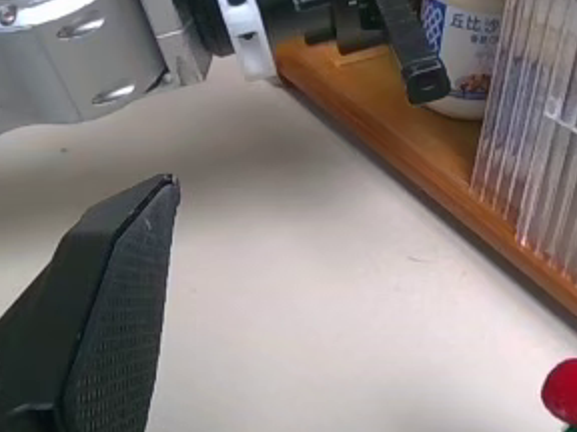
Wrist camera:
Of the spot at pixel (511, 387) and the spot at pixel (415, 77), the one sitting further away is the spot at pixel (511, 387).
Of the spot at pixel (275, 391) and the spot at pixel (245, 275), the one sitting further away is the spot at pixel (245, 275).
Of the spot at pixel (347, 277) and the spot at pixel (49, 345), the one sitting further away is the spot at pixel (347, 277).
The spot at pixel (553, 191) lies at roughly 28.7 cm from the camera.
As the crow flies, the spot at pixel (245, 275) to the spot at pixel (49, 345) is 25.3 cm.
